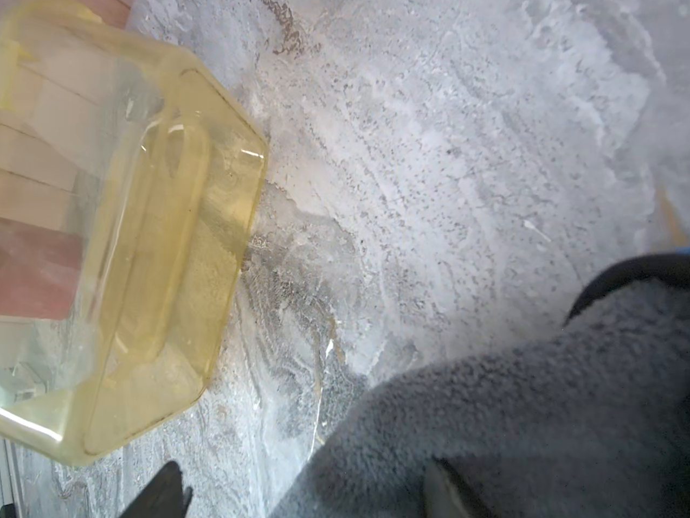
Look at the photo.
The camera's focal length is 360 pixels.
Q1. Let me know whether the spot at pixel (498, 317) is farther from the camera than 10 inches.
[1] Yes
[2] No
A1. 2

Q2. Please determine whether the spot at pixel (251, 62) is closer to the camera than the spot at pixel (275, 201).
[1] Yes
[2] No
A2. 2

Q3. please estimate depth for the spot at pixel (451, 350)
[1] 5 inches
[2] 11 inches
[3] 43 inches
[4] 21 inches
A3. 1

Q4. What is the distance between the camera and the spot at pixel (52, 466)?
[1] 8 inches
[2] 20 inches
[3] 13 inches
A4. 3

